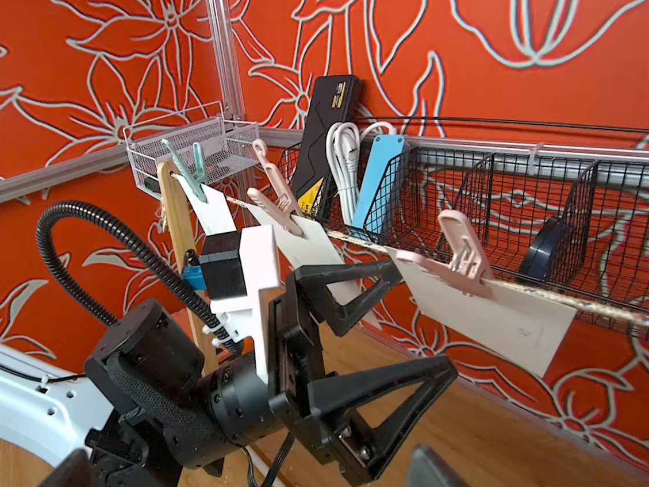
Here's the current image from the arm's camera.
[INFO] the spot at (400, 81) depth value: 0.644 m.
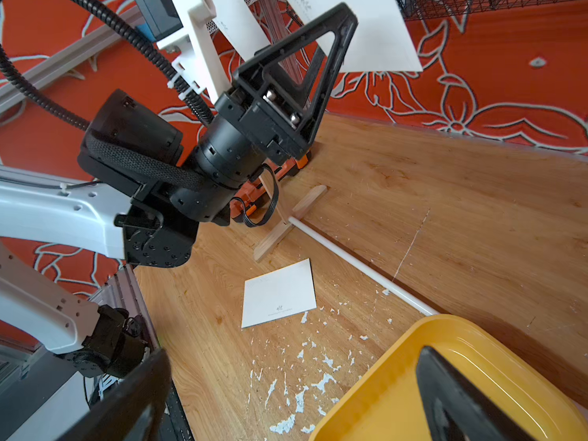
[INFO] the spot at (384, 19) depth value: 0.202 m.
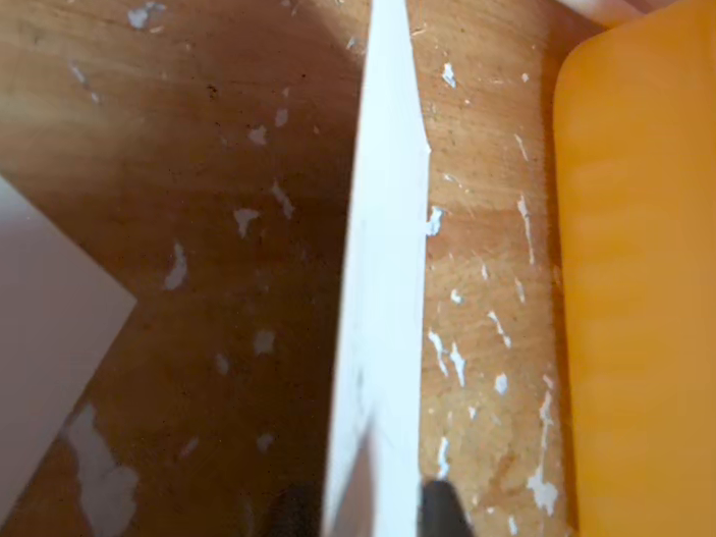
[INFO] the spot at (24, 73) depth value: 0.106 m.
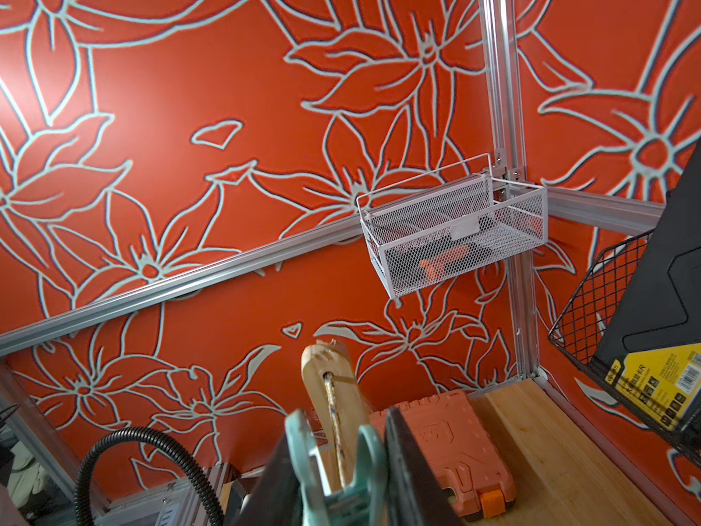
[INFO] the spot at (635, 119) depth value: 0.328 m.
